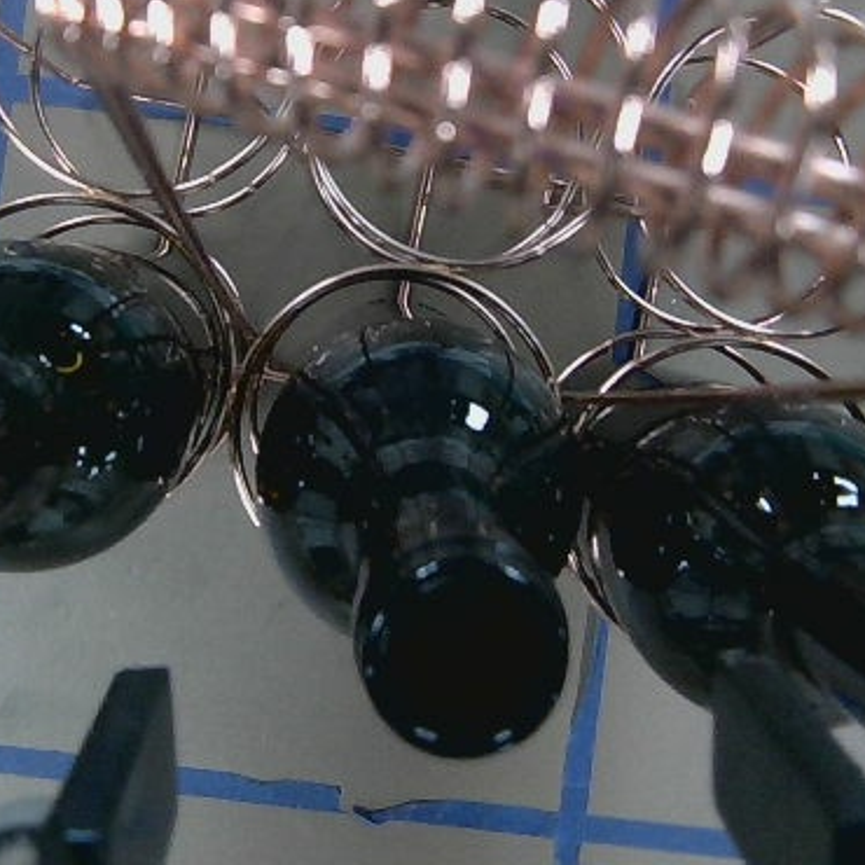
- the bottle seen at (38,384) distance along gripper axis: 4.6 cm.
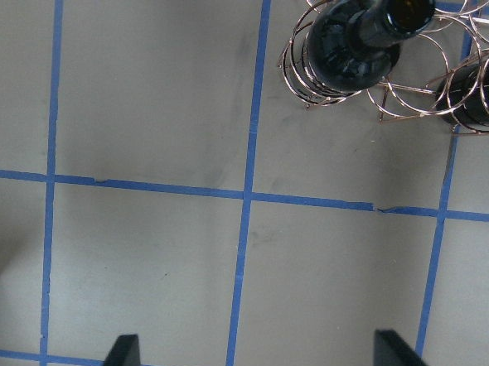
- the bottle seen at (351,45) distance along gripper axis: 12.2 cm.
